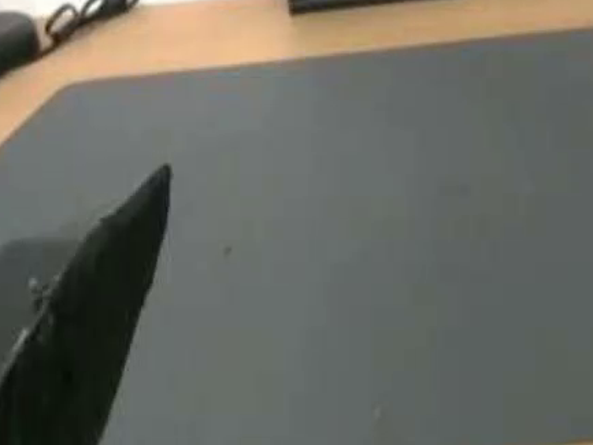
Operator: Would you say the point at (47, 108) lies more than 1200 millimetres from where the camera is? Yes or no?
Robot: no
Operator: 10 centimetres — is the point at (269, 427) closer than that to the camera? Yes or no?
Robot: no
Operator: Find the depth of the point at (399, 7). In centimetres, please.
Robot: 68.8 centimetres
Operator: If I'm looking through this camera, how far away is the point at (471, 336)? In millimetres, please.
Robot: 286 millimetres
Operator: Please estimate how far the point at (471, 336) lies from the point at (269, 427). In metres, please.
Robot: 0.092 metres
